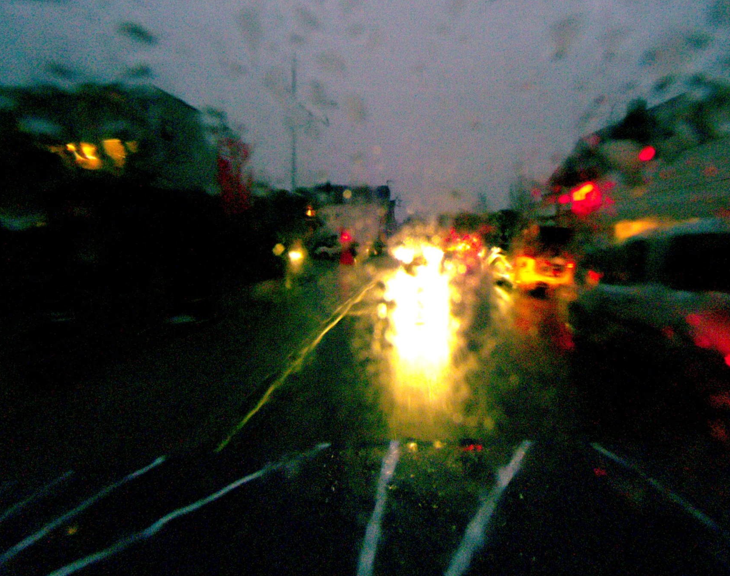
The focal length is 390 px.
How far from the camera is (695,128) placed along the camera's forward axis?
2364 centimetres

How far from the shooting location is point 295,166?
41.2ft

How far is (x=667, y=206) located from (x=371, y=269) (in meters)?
14.8

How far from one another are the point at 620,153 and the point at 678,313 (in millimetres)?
27106

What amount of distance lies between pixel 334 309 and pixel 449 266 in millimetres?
16648

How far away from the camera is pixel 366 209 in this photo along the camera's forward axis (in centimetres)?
4738

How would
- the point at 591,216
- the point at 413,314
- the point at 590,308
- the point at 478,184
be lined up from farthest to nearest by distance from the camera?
the point at 478,184 > the point at 591,216 > the point at 413,314 > the point at 590,308

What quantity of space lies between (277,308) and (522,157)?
19454 mm

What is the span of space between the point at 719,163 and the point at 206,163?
31171 mm

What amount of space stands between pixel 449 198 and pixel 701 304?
45.9m

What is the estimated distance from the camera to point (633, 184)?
647 inches

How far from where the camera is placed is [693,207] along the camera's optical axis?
11.6 m

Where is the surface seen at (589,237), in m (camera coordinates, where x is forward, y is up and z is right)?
(21.38, 2.85, 12.88)

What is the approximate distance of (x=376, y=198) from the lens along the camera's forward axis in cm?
4779

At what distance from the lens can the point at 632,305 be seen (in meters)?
4.10

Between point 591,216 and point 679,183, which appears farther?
point 591,216

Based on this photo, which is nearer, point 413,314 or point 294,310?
point 413,314

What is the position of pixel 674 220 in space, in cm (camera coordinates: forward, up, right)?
(1239, 225, 1053)

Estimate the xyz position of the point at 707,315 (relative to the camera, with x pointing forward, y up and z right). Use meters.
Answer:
(3.14, -0.24, 2.89)

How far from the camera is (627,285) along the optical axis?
4604mm

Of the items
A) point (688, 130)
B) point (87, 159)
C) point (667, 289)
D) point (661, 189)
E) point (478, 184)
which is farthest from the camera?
point (478, 184)

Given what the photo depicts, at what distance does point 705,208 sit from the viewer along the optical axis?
11036mm

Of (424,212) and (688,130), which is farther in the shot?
(424,212)
